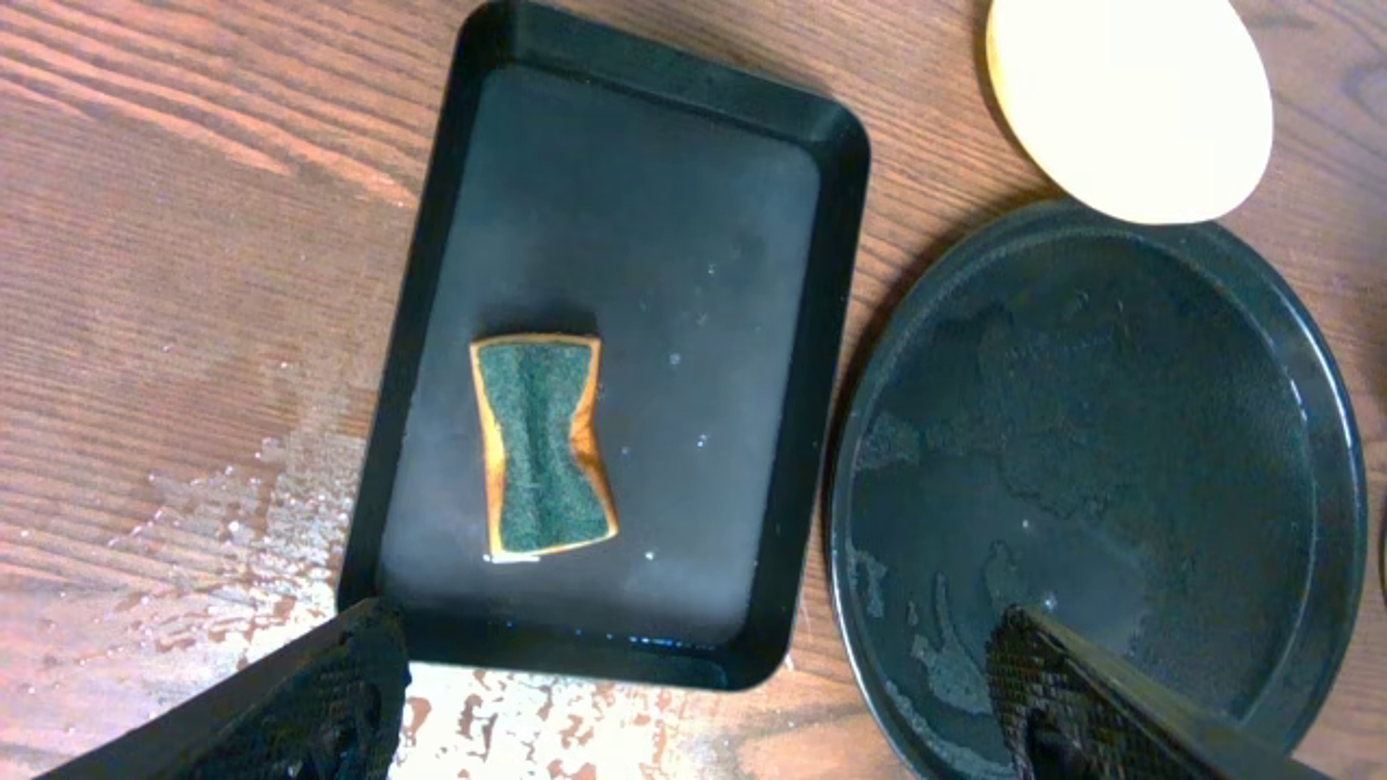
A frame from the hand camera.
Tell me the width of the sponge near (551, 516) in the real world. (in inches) Somewhere near 1.8 in.
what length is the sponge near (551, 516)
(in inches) 3.7 in, roughly.
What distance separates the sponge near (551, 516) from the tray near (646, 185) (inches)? Around 6.3 in.
